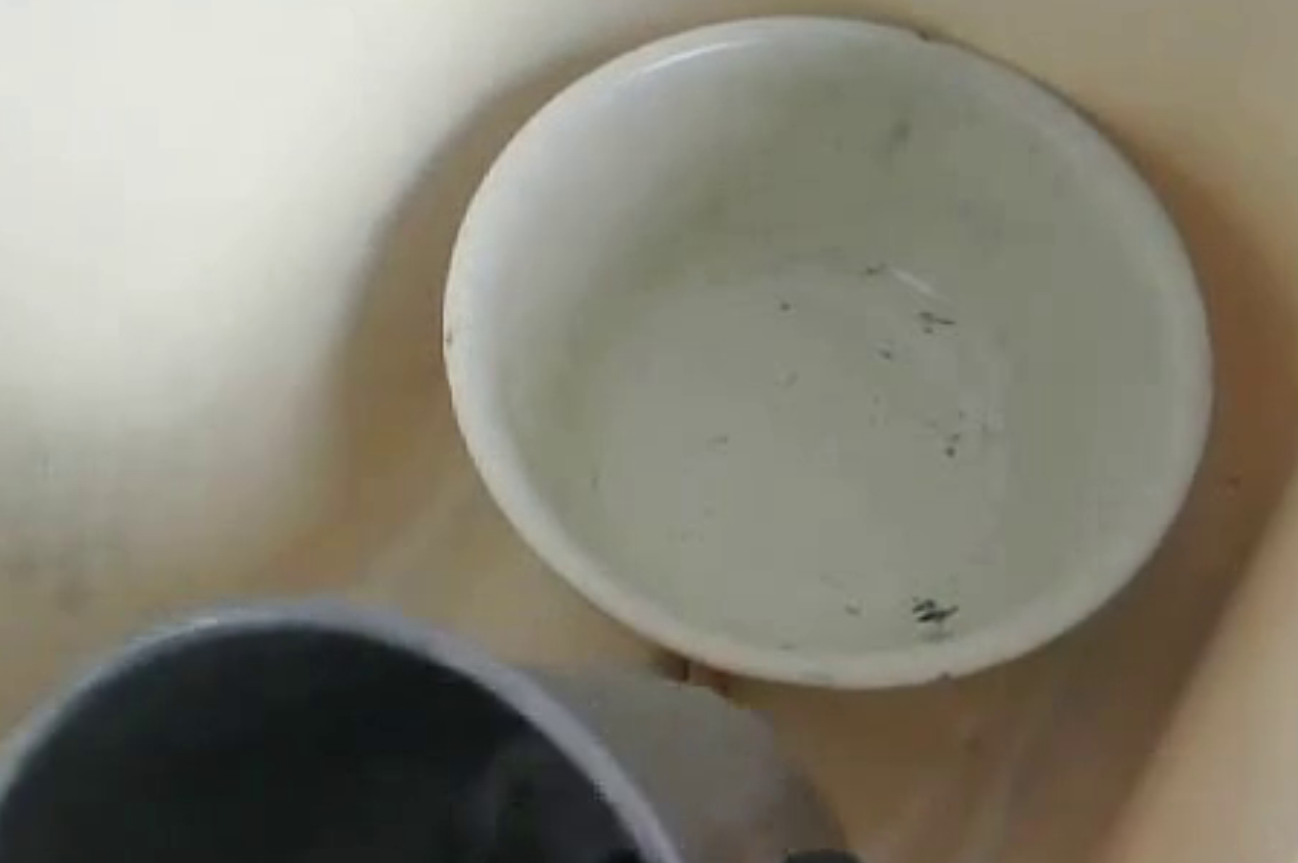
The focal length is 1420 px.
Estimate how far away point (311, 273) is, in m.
0.246
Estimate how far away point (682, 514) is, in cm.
28.3
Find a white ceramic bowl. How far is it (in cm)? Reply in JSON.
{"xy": [830, 343], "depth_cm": 29.1}
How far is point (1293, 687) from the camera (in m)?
0.149
